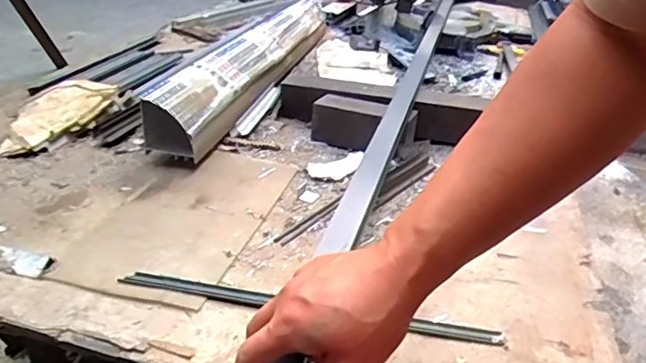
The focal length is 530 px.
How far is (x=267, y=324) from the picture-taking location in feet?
1.37

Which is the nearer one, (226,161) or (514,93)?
(514,93)

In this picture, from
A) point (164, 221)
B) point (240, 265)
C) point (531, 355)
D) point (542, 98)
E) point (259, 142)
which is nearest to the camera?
point (542, 98)

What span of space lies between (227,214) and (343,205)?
0.682 ft

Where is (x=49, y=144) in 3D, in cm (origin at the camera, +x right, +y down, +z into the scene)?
(-48.8, -6.7, 96.3)

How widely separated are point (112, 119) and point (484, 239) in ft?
2.82

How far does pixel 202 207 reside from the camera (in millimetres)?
802

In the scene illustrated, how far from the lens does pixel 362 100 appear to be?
1100 mm

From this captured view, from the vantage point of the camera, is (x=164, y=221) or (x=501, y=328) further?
(x=164, y=221)

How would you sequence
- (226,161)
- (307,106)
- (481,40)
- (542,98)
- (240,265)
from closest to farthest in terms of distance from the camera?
1. (542,98)
2. (240,265)
3. (226,161)
4. (307,106)
5. (481,40)

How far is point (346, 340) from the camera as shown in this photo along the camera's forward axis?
1.273 feet

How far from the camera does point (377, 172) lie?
74.6 cm

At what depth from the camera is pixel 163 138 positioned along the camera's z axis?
0.94 m

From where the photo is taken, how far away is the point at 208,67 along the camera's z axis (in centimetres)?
106.3

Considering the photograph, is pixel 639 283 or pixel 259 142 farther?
pixel 639 283

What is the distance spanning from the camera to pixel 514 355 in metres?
0.57

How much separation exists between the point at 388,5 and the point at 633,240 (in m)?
1.34

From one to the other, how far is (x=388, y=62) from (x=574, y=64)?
1235 millimetres

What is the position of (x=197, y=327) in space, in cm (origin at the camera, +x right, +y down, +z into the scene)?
(-13.6, 15.9, 58.2)

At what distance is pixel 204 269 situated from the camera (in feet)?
2.19

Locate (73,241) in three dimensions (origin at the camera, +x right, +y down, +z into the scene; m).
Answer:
(-0.332, 0.080, 0.718)

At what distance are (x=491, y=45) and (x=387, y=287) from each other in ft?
4.93

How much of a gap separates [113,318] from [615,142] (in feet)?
1.69
